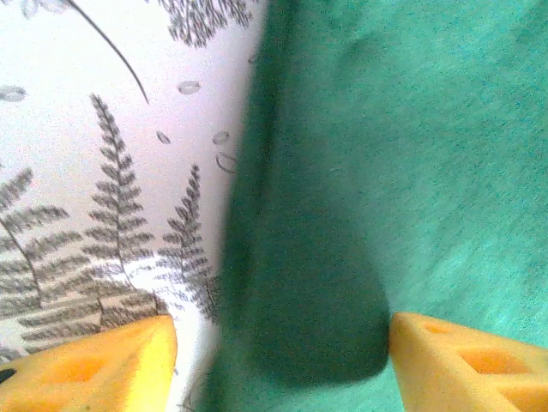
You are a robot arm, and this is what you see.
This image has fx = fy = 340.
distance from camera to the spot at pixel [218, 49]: 9 centimetres
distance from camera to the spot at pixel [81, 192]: 8 centimetres
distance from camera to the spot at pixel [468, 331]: 8 centimetres
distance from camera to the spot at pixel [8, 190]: 7 centimetres
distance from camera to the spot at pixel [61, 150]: 7 centimetres
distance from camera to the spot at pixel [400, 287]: 11 centimetres
